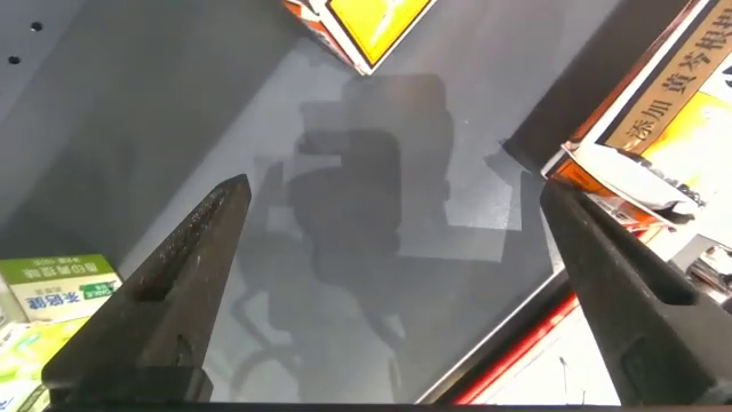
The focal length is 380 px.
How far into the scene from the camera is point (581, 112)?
0.139 meters

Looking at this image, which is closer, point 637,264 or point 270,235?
point 637,264

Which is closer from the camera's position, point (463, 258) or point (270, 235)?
point (463, 258)

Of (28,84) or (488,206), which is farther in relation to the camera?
(28,84)

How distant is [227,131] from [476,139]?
0.399ft

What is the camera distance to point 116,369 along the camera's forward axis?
64mm

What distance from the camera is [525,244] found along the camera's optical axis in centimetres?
14.1

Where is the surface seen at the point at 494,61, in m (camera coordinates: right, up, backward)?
(0.051, 0.060, -0.152)

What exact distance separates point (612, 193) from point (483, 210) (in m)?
0.047

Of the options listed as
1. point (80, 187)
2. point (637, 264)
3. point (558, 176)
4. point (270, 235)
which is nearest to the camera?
point (637, 264)

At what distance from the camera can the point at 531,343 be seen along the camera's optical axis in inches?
5.50

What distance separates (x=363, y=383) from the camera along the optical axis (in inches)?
6.09

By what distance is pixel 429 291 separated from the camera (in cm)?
15.0

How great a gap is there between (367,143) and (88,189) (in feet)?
0.558

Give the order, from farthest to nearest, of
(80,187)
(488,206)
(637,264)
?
1. (80,187)
2. (488,206)
3. (637,264)

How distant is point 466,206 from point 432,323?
0.048 metres

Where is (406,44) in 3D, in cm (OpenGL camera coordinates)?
(1.7, 7.2, -16.4)

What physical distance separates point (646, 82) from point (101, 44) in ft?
0.883

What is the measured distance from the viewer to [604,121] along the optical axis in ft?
0.329

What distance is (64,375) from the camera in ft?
0.206

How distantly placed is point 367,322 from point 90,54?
0.742 ft

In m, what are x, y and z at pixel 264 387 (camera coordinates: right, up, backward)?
(-0.047, -0.081, -0.169)

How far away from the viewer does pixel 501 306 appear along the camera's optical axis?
141mm
